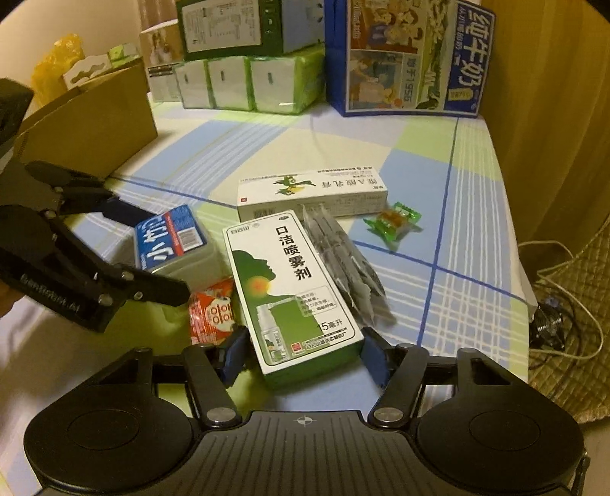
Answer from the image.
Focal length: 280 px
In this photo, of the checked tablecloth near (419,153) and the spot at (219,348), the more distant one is the checked tablecloth near (419,153).
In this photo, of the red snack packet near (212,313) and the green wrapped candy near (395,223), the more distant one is the green wrapped candy.
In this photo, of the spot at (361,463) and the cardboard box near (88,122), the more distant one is the cardboard box near (88,122).
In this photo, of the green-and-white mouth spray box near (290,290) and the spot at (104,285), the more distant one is the green-and-white mouth spray box near (290,290).
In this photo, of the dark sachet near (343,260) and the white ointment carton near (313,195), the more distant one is the white ointment carton.
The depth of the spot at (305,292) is 16.6 centimeters.
